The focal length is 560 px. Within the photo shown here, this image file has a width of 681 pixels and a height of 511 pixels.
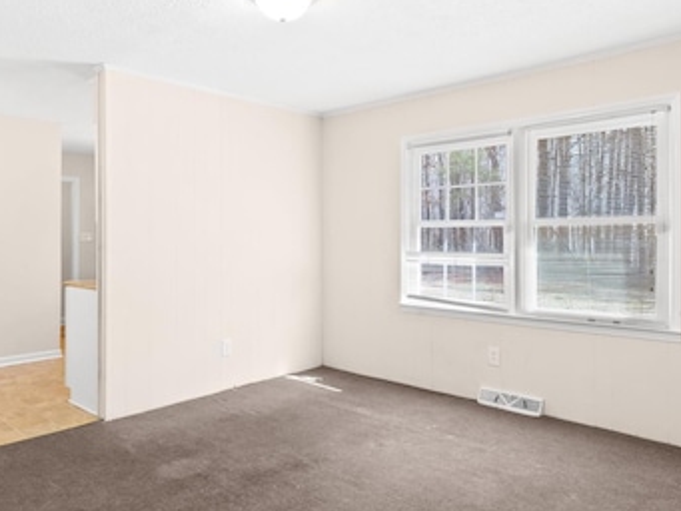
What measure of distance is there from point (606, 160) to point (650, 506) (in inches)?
83.5

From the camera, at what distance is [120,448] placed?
338 centimetres

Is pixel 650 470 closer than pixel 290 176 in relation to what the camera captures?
Yes

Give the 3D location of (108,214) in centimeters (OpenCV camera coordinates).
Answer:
(-167, -30, 388)

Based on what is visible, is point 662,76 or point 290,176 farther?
point 290,176

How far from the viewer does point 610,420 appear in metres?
3.79

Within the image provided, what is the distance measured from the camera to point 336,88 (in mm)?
4563

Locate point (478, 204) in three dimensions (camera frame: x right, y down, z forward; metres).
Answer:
(1.07, -0.41, 4.47)

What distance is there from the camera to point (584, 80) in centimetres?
386

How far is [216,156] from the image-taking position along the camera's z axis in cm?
461

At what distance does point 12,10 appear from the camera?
9.44 feet

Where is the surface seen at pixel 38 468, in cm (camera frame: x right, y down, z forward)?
(-170, 119, 306)

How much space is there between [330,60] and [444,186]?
1472 millimetres

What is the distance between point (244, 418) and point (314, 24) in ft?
8.78

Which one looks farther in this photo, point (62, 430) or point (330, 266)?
point (330, 266)

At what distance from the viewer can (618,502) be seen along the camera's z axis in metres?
2.80

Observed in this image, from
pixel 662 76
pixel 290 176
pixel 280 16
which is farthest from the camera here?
pixel 290 176

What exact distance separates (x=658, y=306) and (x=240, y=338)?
3.11m

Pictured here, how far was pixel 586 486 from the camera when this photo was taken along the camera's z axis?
2967mm

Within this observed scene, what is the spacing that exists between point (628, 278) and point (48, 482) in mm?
3656

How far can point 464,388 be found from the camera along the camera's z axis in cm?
451

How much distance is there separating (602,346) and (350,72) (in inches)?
102

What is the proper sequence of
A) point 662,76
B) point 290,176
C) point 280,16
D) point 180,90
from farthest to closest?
point 290,176
point 180,90
point 662,76
point 280,16
